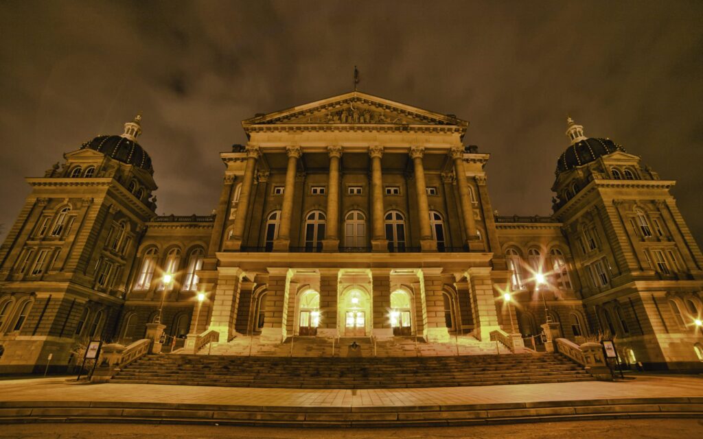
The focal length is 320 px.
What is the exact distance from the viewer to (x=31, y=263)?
28984 mm

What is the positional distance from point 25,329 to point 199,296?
1510cm

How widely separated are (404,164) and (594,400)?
25.6 meters

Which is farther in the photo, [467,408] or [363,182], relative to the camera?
[363,182]

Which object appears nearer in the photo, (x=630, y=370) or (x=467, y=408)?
(x=467, y=408)

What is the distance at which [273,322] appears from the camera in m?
22.3

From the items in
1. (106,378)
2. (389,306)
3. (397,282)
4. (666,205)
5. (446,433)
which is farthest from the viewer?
(666,205)

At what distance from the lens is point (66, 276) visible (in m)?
28.1

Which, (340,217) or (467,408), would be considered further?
(340,217)

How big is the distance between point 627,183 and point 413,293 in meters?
26.5

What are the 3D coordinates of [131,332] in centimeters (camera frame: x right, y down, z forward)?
(-2354, 1208, 3397)

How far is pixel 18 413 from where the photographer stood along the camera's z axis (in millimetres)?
8133

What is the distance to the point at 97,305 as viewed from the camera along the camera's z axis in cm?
3116

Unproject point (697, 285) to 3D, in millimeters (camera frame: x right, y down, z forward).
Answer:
(31325, 5992, 28719)

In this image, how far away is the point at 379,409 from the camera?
792 cm

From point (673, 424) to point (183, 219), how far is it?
42.0 m

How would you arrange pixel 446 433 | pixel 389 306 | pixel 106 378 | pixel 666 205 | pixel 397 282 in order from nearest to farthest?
pixel 446 433, pixel 106 378, pixel 389 306, pixel 397 282, pixel 666 205

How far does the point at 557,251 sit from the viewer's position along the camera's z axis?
37.9 metres

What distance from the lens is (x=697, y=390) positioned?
10.6 m

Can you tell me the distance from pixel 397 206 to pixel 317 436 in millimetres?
25053

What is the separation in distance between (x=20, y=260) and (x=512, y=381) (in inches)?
1599

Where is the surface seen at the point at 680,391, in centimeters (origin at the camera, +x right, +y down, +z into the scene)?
(1068, 559, 1032)

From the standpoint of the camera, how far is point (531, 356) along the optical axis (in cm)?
1731
